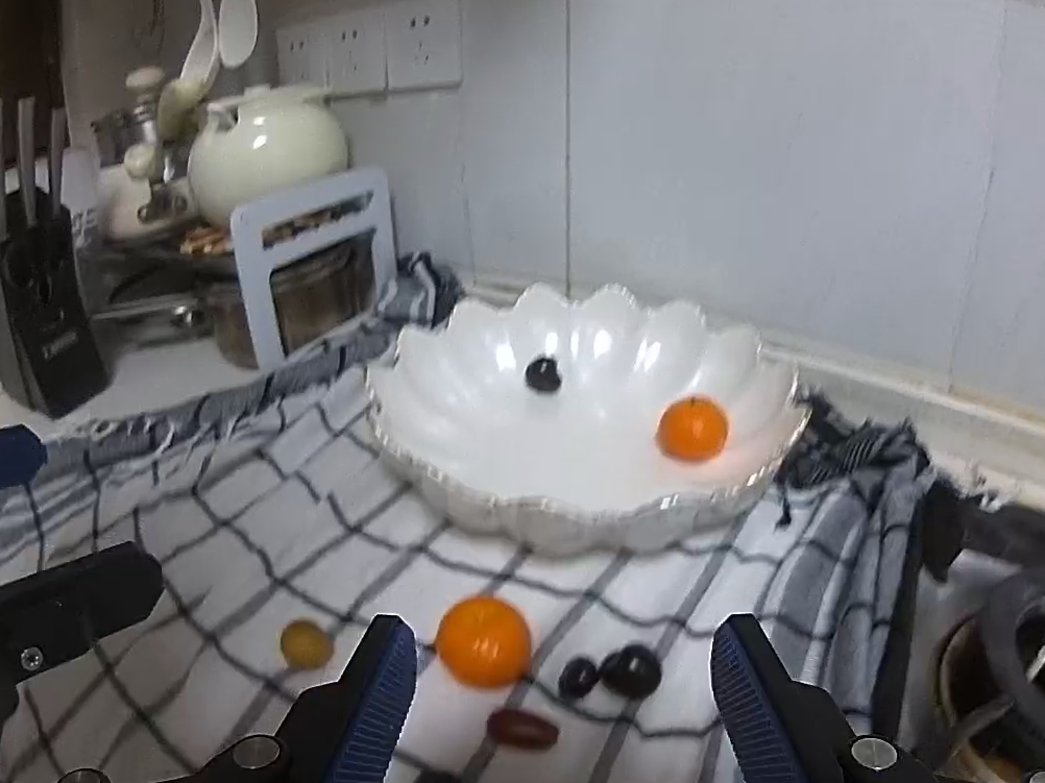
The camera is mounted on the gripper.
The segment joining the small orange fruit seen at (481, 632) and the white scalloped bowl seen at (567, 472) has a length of 16 centimeters.
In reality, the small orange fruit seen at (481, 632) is 4 centimeters wide.
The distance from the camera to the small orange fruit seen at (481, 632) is 28 centimeters.
